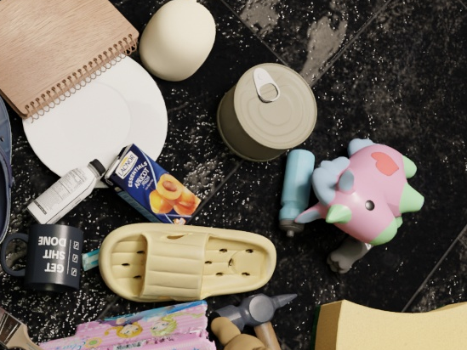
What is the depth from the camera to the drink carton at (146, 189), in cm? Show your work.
Opposite edges: (115, 158), (189, 219)
True span across the line of sight ≈ 13.2 cm
Span in the image = √((189 − 115)² + (219 − 158)²) = 96 px
Focal length ≈ 780 px
Distance = focal length × true span ÷ span in the image = 780 × 13.2 ÷ 96 = 107.2 cm
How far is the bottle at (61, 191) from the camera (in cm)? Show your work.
Opposite edges: (35, 219), (102, 164)
True span across the line of sight ≈ 11.5 cm
Span in the image = √((102 − 35)² + (219 − 164)²) = 87 px
Distance = focal length × true span ÷ span in the image = 780 × 11.5 ÷ 87 = 103.1 cm
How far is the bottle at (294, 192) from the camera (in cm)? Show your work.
Opposite edges: (302, 149), (289, 236)
True span across the line of sight ≈ 13.0 cm
Span in the image = √((302 − 289)² + (236 − 149)²) = 88 px
Distance = focal length × true span ÷ span in the image = 780 × 13.0 ÷ 88 = 115.2 cm
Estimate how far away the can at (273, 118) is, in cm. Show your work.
Opposite edges: (217, 111), (316, 111)
True span across the line of sight ≈ 14.5 cm
Span in the image = 316 − 217 = 99 px
Distance = focal length × true span ÷ span in the image = 780 × 14.5 ÷ 99 = 114.2 cm
